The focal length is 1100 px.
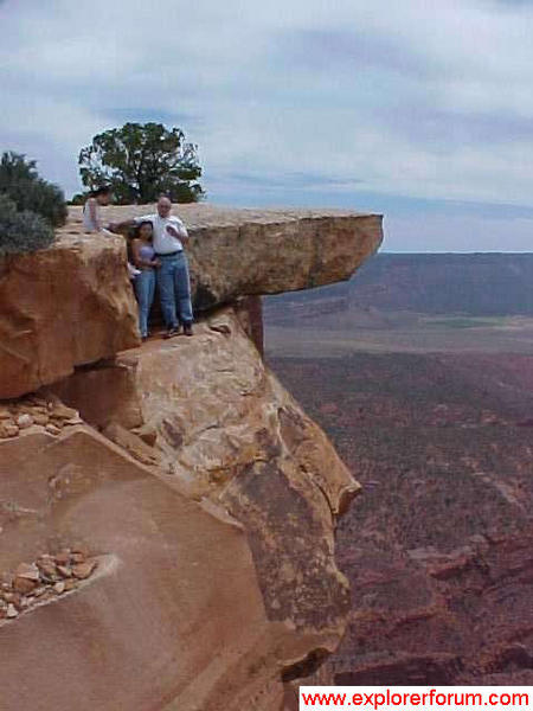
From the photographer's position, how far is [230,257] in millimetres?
11906

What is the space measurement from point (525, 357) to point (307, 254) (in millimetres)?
36798

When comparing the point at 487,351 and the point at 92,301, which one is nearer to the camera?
the point at 92,301

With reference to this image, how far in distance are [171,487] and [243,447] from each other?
230 centimetres

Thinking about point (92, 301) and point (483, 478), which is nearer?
point (92, 301)

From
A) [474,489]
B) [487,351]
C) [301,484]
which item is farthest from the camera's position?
[487,351]

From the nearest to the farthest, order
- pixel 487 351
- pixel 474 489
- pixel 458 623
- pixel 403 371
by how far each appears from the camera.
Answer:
pixel 458 623 → pixel 474 489 → pixel 403 371 → pixel 487 351

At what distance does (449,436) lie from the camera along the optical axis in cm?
3209

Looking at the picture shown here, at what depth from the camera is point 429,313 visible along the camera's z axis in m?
66.3

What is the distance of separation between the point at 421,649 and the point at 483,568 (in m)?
3.69

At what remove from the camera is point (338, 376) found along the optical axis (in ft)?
126

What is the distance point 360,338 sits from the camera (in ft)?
171

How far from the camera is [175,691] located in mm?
7664

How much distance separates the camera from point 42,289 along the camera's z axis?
7.59 m

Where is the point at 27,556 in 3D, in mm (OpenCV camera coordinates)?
(-1557, 1310, 7199)

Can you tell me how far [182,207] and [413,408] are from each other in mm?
21962

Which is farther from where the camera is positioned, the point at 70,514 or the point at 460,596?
the point at 460,596

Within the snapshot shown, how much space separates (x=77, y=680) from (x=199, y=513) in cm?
165

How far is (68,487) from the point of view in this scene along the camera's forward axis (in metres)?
7.57

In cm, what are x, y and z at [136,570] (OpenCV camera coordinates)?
(-89, 148, 758)

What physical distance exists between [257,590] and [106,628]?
172 cm

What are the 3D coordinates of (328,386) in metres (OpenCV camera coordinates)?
(2.05, 1.03, 36.34)

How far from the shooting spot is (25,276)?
7496mm
